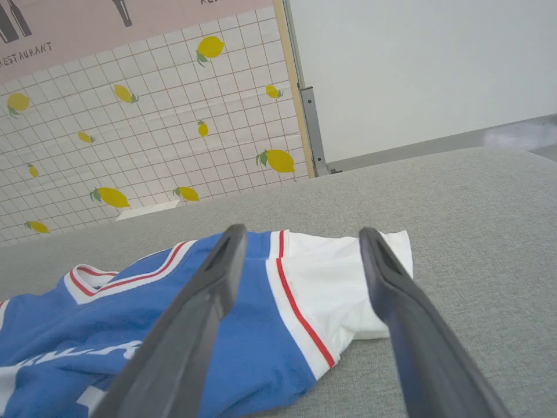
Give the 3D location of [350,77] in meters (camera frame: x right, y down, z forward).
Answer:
(0.245, -0.443, 0.948)

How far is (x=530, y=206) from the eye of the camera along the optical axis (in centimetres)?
26.7

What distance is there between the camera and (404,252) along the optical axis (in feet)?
0.795

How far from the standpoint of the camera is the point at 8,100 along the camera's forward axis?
32.30 inches

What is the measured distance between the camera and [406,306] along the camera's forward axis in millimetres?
71

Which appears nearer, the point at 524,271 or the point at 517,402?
the point at 517,402

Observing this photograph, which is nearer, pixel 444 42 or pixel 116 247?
pixel 116 247

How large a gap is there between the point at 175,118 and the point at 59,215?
23.02 inches

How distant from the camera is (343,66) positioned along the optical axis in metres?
0.931

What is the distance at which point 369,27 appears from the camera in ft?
2.860

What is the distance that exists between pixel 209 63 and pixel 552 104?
4.018ft

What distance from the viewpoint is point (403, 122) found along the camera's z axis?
1.027 m

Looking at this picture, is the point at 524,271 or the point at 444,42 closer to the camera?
the point at 524,271

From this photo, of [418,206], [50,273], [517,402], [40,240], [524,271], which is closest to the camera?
[517,402]

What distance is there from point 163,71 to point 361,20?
0.613 metres

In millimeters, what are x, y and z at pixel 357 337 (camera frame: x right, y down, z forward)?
(53, 86, 190)

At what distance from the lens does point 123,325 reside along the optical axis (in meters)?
0.216

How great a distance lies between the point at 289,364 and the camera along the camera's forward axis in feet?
0.574

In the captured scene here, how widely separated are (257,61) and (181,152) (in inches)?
14.09

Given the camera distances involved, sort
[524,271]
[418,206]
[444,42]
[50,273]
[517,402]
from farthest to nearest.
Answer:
[444,42] > [50,273] > [418,206] > [524,271] > [517,402]

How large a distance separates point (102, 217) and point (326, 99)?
89.1 centimetres

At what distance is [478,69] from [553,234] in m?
0.971

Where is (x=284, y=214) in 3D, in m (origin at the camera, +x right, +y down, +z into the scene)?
(0.008, 0.007, 0.348)
